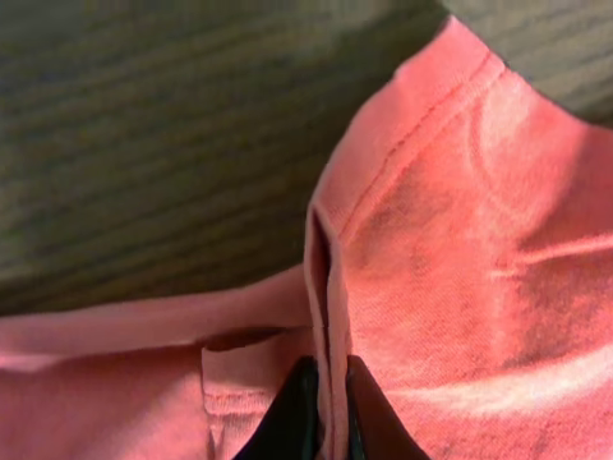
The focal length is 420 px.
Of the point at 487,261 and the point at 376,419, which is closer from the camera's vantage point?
the point at 376,419

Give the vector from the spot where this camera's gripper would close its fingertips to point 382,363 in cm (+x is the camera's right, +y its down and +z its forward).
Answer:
(1.6, 0.3, 1.7)

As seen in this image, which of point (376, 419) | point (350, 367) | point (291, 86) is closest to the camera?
point (376, 419)

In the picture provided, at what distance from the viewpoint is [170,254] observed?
110 mm

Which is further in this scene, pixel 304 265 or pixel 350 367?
pixel 304 265

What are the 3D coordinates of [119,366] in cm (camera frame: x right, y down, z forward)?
(-4.8, 3.5, 10.9)

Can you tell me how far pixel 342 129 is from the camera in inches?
4.23

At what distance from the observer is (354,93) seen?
105 mm

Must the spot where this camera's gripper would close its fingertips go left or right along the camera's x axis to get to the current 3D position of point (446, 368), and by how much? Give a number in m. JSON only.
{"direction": "right", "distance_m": 0.034}

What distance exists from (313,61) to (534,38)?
60 mm

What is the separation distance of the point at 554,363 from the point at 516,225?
0.041 meters

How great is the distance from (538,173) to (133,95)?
0.347ft

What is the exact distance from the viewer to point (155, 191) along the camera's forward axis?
10.6 cm

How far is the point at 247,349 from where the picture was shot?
110 millimetres

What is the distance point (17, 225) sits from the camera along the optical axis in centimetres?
10.5

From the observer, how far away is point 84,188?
104 mm

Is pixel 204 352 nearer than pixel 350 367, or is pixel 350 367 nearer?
pixel 350 367

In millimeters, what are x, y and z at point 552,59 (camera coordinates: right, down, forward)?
(67, -46, 108)

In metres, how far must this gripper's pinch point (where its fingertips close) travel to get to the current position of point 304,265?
0.029

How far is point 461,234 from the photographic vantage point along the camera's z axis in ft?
0.358

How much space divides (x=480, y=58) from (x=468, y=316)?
2.68 inches

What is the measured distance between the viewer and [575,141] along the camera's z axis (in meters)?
0.110

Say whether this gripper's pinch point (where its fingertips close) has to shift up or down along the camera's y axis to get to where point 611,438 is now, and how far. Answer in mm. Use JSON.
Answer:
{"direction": "down", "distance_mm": 32}

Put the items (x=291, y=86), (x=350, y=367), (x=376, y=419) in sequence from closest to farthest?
(x=376, y=419) < (x=350, y=367) < (x=291, y=86)

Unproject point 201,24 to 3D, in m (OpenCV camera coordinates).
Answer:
(-0.025, -0.048, 0.098)

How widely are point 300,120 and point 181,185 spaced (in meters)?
0.034

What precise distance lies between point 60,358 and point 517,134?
13.2cm
